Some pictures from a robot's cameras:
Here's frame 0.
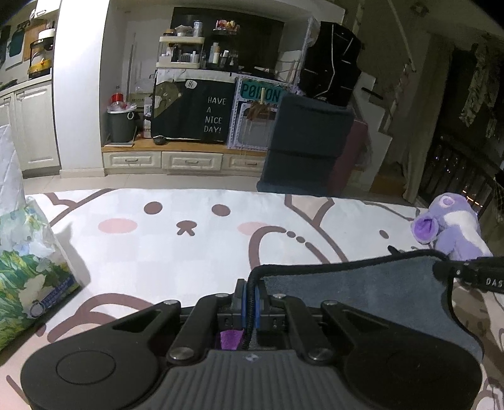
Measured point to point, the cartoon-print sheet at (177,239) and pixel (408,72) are 8.3 feet apart.
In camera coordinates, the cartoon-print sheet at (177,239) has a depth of 0.8 feet.
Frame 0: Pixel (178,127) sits 5.4 feet from the camera.
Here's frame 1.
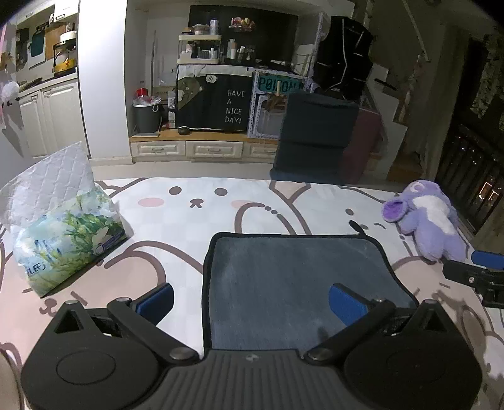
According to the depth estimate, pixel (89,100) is 4.5 feet from the camera.
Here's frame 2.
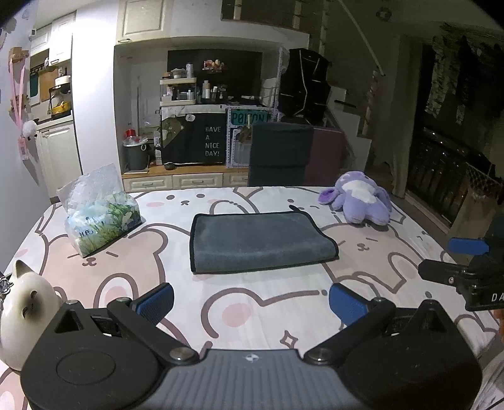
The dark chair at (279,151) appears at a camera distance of 4.3 feet.
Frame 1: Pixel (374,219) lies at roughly 1.5 feet from the camera.
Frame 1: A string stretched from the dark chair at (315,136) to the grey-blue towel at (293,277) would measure 3.0 feet.
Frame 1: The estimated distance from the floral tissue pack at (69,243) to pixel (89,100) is 6.3 feet.
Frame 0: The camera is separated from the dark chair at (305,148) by 3.2 feet.
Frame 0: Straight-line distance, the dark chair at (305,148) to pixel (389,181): 6.3 feet.
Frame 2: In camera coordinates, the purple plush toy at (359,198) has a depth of 2.0 feet.
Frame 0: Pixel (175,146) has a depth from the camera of 5.6 feet.
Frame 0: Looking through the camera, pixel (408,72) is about 4.9 feet away.
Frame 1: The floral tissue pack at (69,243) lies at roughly 0.8 feet from the camera.
